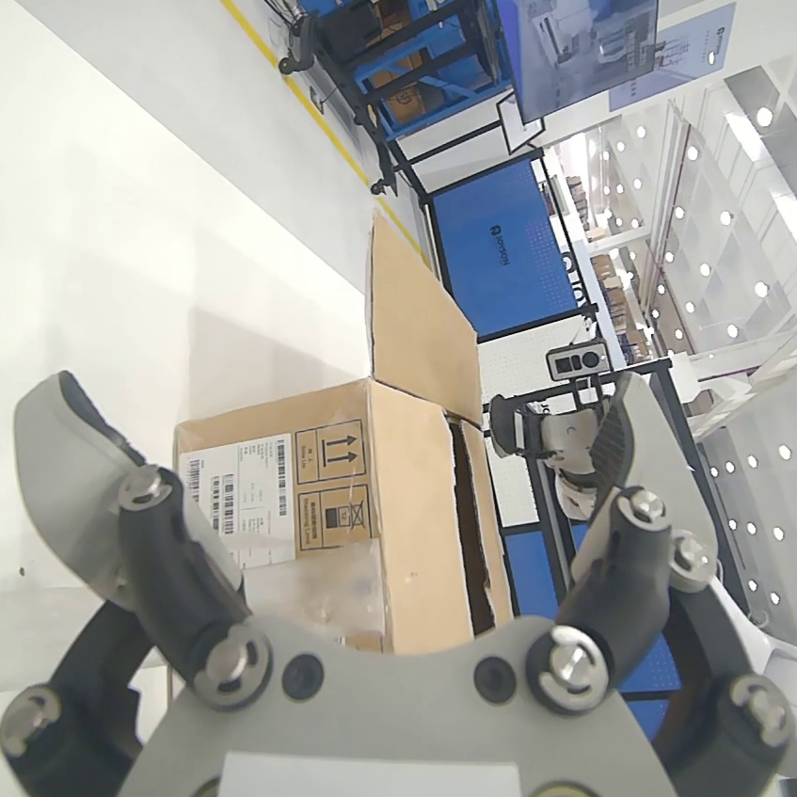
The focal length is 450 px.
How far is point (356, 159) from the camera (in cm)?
282.9
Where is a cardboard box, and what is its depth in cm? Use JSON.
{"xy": [384, 456], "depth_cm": 26.1}
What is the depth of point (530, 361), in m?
3.364
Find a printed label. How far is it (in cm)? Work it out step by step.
Position in the image: (237, 485)
Endpoints: (233, 444), (255, 565)
Size in the image = sqrt((255 - 233)^2 + (565 - 444)^2) = 123 px
True size: about 7.6 cm
Depth = focal length * true size / size in the image = 450 * 7.6 / 123 = 27.8 cm
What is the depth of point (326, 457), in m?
0.265
